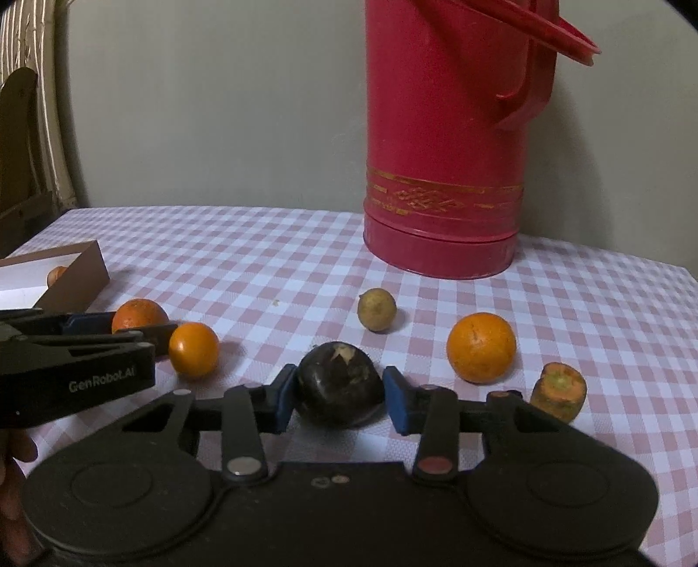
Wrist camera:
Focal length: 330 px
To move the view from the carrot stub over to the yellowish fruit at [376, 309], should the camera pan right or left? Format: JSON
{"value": "left"}
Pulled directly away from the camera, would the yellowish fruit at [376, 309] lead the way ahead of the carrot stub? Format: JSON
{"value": "yes"}
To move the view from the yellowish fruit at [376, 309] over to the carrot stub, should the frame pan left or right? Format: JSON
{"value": "right"}
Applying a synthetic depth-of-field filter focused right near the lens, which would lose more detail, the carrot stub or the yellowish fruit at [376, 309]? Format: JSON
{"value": "the yellowish fruit"}
